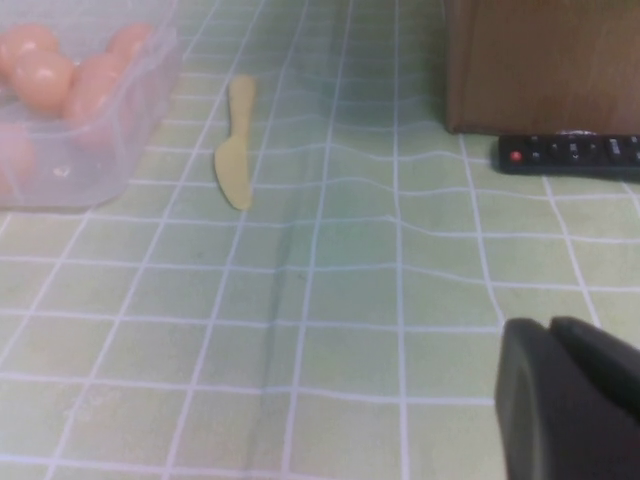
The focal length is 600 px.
1. the box at (111,130) or the surface at (124,350) nearer to camera
The surface at (124,350).
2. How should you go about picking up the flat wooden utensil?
Close your fingers gently across its narrow handle, staying low because it lies nearly flat on the surface.
3. How far does the camera sit from the black remote at (570,154)? Roughly is fine.
Approx. 40 cm.
4. Need depth of the surface at (332,295) from the camera. Roughly is fine.
Approx. 32 cm.
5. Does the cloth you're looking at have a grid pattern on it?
Yes, pale lines cross the green surface in a grid.
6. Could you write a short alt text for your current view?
A green checked surface with a wooden knife, a clear tub of rounded orange-brown items, a brown box and a black remote-like object around its edges.
